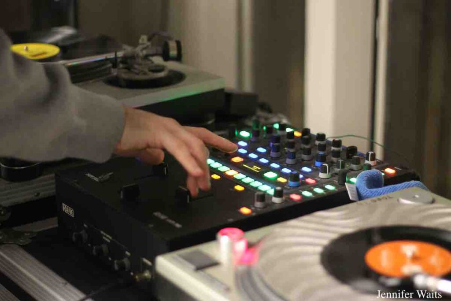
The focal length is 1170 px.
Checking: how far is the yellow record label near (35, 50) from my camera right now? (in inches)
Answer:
87.9 inches
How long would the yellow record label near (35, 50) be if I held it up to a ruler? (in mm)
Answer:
92 millimeters
